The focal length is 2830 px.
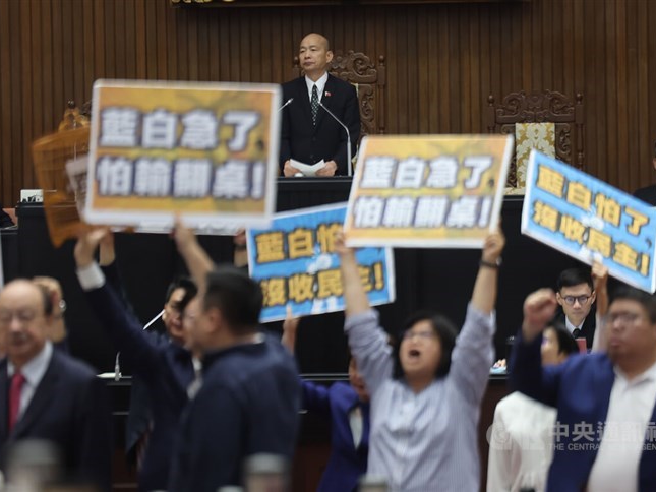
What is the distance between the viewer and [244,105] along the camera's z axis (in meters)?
8.50

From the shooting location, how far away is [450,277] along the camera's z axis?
1494 centimetres

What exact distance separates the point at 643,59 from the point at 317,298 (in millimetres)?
10758

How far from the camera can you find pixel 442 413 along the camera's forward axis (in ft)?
27.5

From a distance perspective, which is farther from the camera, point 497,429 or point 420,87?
point 420,87

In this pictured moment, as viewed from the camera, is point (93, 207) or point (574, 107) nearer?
point (93, 207)

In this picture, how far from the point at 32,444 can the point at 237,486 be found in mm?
525

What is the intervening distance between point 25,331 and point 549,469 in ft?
6.31

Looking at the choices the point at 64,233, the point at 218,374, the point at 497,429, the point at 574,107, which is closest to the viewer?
the point at 218,374

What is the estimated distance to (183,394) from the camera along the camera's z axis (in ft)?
28.5

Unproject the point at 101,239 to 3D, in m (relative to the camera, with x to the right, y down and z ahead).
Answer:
(-0.69, -0.02, 8.65)

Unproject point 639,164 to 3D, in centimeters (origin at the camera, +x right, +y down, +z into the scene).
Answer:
(235, -62, 2137)

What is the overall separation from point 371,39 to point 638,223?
11646mm

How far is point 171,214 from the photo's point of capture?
8325mm

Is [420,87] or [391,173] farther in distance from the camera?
[420,87]

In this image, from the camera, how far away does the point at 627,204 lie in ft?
32.3

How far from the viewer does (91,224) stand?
8449 mm

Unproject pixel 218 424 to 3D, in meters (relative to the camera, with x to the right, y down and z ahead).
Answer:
(-0.27, 0.44, 7.06)

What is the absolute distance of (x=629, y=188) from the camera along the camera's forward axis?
21.3 metres

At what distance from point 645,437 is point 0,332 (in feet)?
6.28

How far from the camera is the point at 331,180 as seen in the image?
14.9 metres

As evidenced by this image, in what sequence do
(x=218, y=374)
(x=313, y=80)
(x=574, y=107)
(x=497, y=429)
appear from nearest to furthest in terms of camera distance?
(x=218, y=374), (x=497, y=429), (x=313, y=80), (x=574, y=107)

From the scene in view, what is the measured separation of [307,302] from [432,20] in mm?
10733
